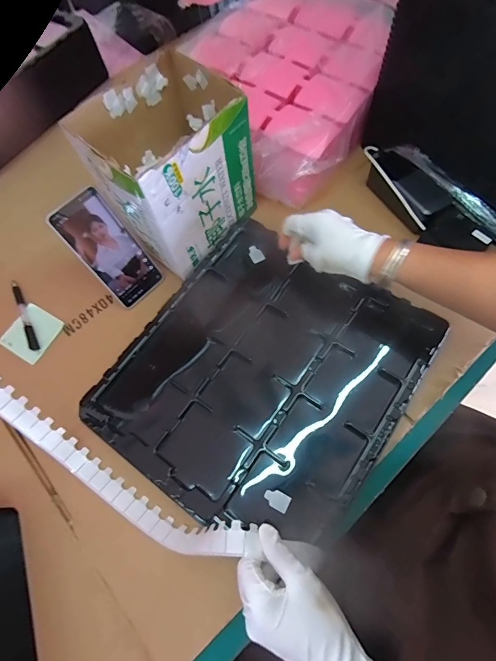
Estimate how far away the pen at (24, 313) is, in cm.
57.7
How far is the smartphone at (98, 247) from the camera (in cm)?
53.1
